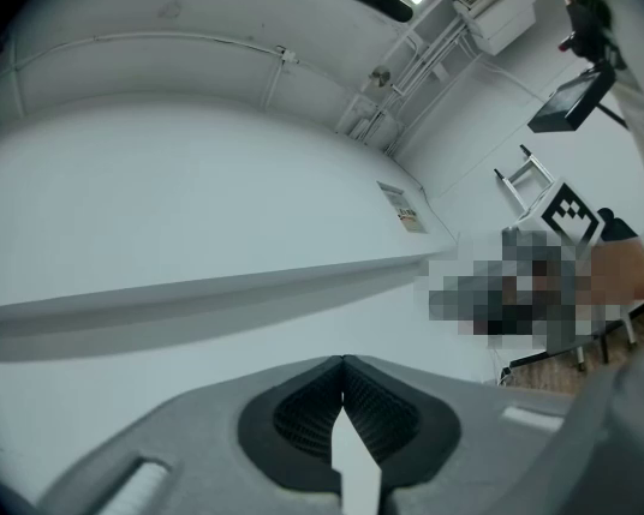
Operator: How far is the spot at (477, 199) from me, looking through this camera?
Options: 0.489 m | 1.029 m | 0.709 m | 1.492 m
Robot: 1.492 m
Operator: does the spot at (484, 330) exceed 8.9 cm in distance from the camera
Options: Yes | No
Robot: Yes
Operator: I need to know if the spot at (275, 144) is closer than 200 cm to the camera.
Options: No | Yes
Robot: Yes
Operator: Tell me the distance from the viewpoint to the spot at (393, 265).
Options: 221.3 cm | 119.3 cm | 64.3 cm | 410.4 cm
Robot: 119.3 cm
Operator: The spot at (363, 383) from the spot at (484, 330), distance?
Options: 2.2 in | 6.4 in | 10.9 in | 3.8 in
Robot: 6.4 in
